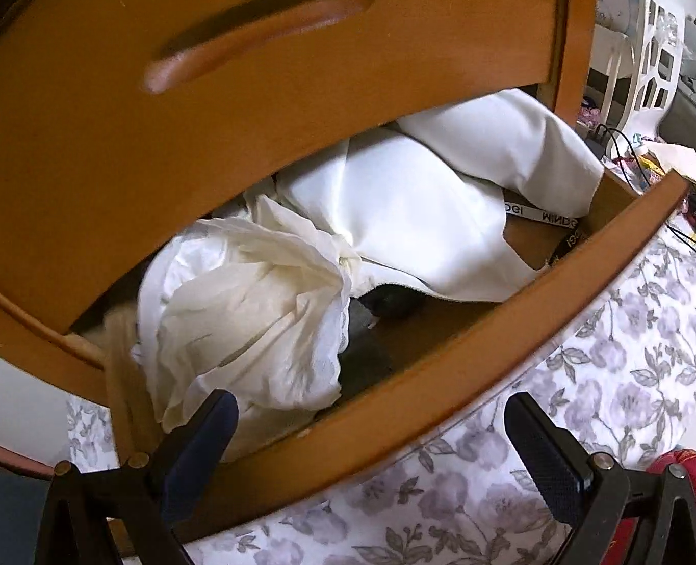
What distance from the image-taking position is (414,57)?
0.125 meters

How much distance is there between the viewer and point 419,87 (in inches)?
5.55

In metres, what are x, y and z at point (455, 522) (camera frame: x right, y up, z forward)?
(0.110, -0.254, 0.244)

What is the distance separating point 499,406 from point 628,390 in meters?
0.190

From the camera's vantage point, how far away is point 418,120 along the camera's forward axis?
6.56 inches

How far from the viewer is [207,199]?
0.454ft

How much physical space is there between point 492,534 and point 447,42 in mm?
421

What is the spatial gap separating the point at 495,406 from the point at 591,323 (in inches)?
7.08

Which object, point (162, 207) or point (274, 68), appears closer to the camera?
point (274, 68)

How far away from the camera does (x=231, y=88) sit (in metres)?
0.106

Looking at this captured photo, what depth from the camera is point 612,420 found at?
0.811 feet

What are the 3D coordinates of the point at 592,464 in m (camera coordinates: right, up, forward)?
(0.063, -0.047, 0.052)

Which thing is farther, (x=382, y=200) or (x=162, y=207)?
(x=382, y=200)

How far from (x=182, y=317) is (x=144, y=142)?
0.089 metres

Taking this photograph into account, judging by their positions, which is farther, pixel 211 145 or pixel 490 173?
pixel 490 173

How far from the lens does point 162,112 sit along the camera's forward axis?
0.320ft

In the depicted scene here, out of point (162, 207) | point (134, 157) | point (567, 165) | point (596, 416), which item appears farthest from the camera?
point (596, 416)

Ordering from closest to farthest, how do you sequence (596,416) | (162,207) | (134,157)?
(134,157) < (162,207) < (596,416)

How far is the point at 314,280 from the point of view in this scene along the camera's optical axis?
150 mm

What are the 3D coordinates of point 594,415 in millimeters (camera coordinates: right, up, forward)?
(291, -154, 259)

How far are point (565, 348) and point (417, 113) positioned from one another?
0.327m

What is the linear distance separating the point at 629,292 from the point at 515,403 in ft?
1.389

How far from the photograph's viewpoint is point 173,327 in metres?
0.146
